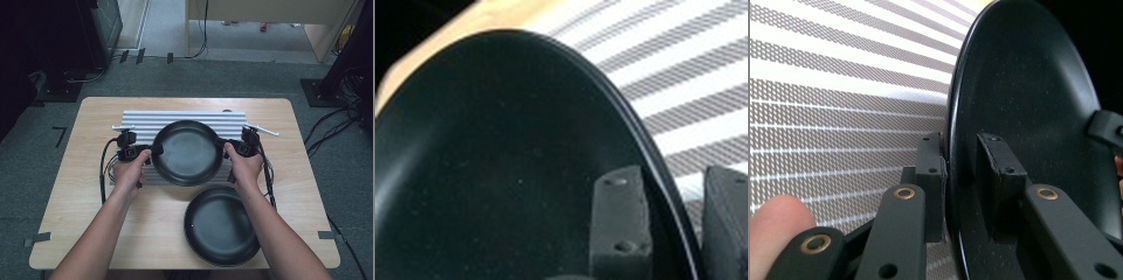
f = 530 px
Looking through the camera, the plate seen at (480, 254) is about 7 inches away.
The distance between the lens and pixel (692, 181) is 8 inches.
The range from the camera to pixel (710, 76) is 9 inches.
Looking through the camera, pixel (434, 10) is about 54 inches away.
